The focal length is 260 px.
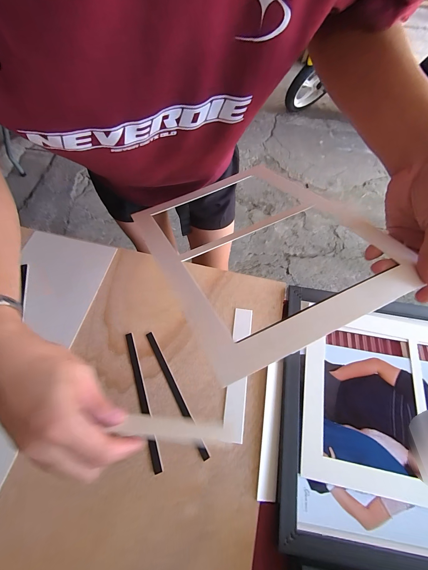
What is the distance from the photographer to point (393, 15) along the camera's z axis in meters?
0.252

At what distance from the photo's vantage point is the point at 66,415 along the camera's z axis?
19.0 cm

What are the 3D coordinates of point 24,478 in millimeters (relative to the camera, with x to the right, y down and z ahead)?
(-218, 223, 297)

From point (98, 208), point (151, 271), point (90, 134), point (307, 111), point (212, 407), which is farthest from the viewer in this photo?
point (307, 111)

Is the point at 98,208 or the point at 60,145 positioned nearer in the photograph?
the point at 60,145

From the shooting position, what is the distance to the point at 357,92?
0.279 meters

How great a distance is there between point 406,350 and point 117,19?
48.1cm

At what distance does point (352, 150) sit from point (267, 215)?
887 millimetres

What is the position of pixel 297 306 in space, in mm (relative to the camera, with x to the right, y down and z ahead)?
(127, 33, 392)

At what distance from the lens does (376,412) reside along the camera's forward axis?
13.15 inches

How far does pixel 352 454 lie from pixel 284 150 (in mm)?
1826

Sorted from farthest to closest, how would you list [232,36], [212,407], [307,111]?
1. [307,111]
2. [212,407]
3. [232,36]

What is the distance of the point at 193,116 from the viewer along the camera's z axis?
0.277 metres

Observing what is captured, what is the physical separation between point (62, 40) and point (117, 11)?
0.134 ft

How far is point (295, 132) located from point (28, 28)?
2.014m

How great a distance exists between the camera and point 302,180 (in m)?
1.651

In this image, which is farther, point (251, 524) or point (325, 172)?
point (325, 172)

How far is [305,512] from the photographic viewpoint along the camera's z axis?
28.7cm

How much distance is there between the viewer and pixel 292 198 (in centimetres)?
150.2

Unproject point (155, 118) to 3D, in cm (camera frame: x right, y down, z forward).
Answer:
(-6.1, -17.2, 26.6)

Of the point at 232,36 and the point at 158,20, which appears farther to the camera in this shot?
the point at 232,36

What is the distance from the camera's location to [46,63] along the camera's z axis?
181mm

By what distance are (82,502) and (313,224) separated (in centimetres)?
147.4
